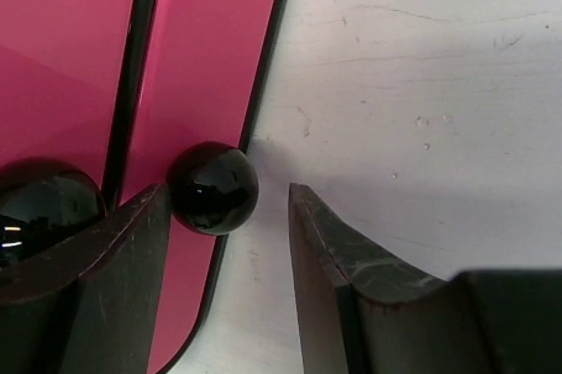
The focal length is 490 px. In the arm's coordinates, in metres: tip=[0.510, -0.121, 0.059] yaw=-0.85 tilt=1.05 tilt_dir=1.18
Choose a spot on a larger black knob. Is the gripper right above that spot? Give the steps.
Larger black knob: pixel (32, 215)
Spot straight below the gripper: (235, 192)
Gap right in the image: about -0.008 m
Gap up in the image: about -0.001 m
Image right, in the arm's axes = (cos(yaw), sin(yaw)) = (cos(-0.85), sin(-0.85)) = (0.660, -0.751)
Image up, in the arm's axes = (-sin(yaw), cos(yaw)) = (0.751, 0.660)
Move = gap right * image right + gap up * image up = -0.008 * (0.660, -0.751) + (-0.001) * (0.751, 0.660) = (-0.006, 0.005) m
Goal = tip + move = (0.510, -0.121) + (-0.006, 0.005) = (0.504, -0.116) m
Distance to move = sqrt((-0.006)^2 + 0.005^2) = 0.008 m
Lined up (within 0.02 m)? 0.008 < 0.02, so yes
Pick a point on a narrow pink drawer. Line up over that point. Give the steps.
Narrow pink drawer: pixel (211, 24)
Spot straight below the gripper: (235, 192)
Gap right in the image: about -0.006 m
Gap up in the image: about 0.053 m
Image right, in the arm's axes = (cos(yaw), sin(yaw)) = (cos(-0.85), sin(-0.85)) = (0.660, -0.751)
Image up, in the arm's axes = (-sin(yaw), cos(yaw)) = (0.751, 0.660)
Move = gap right * image right + gap up * image up = -0.006 * (0.660, -0.751) + 0.053 * (0.751, 0.660) = (0.036, 0.039) m
Goal = tip + move = (0.510, -0.121) + (0.036, 0.039) = (0.546, -0.082) m
Distance to move = sqrt(0.036^2 + 0.039^2) = 0.053 m
Lined up before moving (within 0.02 m)? 0.053 >= 0.02, so no
